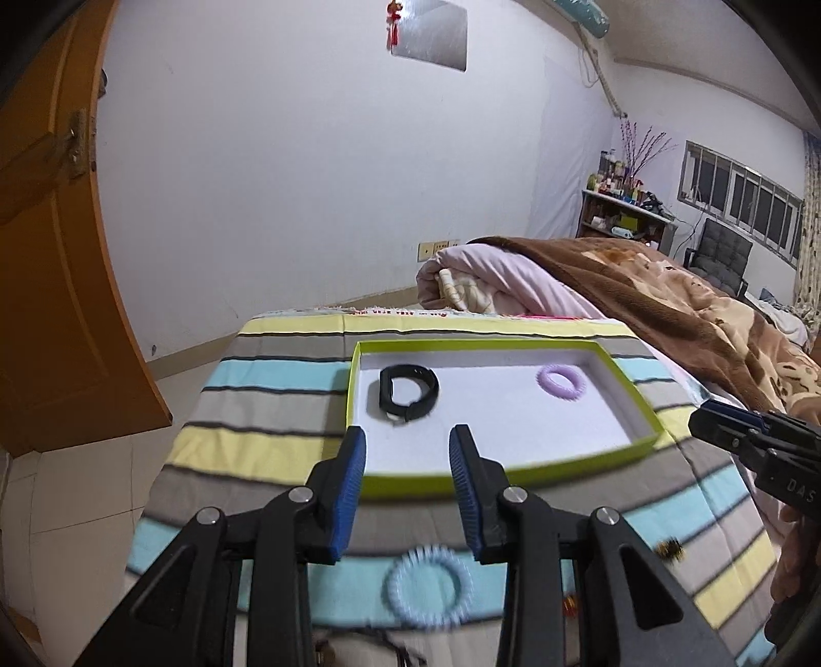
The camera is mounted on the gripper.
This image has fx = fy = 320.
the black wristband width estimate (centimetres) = 5.0
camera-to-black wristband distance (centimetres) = 26.3
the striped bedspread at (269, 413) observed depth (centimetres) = 26.0
